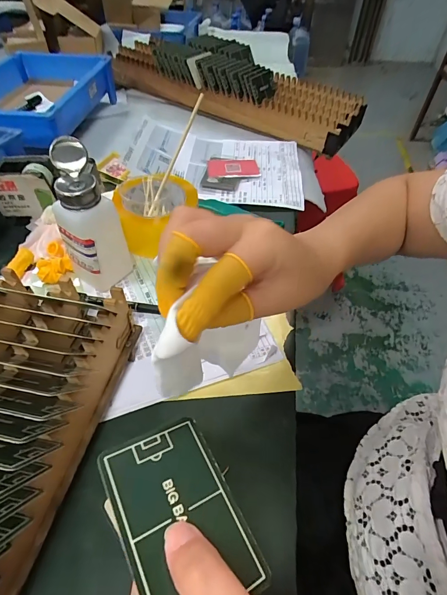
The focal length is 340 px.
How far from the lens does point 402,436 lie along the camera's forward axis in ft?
1.200

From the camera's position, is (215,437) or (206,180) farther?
(206,180)

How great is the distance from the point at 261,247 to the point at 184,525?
146 millimetres

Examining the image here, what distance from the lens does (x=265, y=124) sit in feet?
2.150

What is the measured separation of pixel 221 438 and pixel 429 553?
7.61 inches

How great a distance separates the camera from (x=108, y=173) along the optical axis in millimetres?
559

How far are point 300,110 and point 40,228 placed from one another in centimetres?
48.7

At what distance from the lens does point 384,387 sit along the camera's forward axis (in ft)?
3.726

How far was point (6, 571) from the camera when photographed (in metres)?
0.215

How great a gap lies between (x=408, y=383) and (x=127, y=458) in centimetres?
122.4

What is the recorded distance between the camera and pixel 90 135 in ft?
2.453

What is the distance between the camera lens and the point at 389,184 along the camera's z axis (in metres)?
0.361

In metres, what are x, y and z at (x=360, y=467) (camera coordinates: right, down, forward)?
(0.155, 0.193, 0.384)

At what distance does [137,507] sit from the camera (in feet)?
0.521

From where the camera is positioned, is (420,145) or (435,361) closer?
(435,361)

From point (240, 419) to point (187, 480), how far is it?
0.474ft

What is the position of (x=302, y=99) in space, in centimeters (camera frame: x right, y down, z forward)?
(15.2, -38.2, 65.5)

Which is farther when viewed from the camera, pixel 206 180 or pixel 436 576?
pixel 206 180

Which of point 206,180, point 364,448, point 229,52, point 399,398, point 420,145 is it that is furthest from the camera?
point 420,145

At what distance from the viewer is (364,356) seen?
120.3cm

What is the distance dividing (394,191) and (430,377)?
1060 mm

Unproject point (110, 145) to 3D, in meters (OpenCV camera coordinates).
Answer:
(-0.255, -0.345, 0.767)

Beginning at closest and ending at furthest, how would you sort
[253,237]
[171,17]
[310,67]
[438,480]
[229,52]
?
[253,237] → [438,480] → [229,52] → [171,17] → [310,67]
